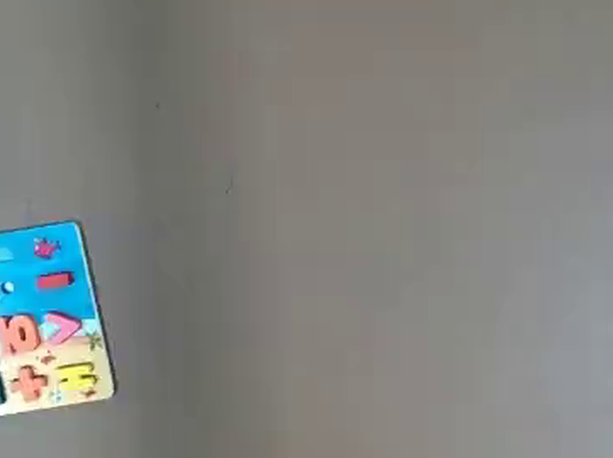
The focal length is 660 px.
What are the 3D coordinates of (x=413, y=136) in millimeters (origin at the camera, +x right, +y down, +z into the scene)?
(102, -87, 624)

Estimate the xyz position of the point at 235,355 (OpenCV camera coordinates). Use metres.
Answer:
(-0.070, 0.125, 0.649)

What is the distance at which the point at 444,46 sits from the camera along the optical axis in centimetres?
61.6

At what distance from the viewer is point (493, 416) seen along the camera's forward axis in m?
0.638

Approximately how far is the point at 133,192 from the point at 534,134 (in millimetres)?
385

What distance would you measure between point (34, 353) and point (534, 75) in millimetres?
550

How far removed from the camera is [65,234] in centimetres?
64.5

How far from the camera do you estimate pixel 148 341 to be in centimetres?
65.2

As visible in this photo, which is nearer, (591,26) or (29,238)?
(591,26)

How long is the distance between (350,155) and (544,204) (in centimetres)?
19.2

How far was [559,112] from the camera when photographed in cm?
61.4

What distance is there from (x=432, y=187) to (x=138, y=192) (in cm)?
28.0

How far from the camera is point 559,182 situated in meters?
0.618

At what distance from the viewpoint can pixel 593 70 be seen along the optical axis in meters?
0.609

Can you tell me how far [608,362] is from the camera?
62.7 cm

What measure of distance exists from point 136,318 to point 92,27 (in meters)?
0.276

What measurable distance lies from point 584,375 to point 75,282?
0.508m

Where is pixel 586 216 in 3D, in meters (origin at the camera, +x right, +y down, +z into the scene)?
(0.270, -0.012, 0.619)

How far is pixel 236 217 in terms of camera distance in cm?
63.9

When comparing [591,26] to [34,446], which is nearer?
[591,26]
